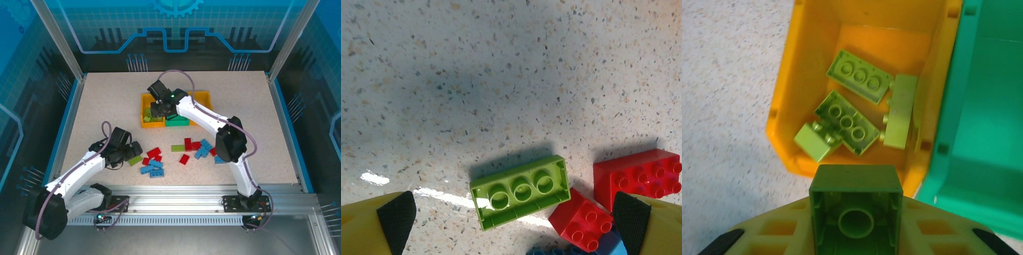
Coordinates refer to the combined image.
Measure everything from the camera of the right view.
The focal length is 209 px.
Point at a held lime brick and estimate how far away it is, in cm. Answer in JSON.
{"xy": [857, 213], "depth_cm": 8.0}
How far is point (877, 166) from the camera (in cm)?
8.9
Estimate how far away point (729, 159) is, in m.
0.260
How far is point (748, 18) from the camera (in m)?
0.262
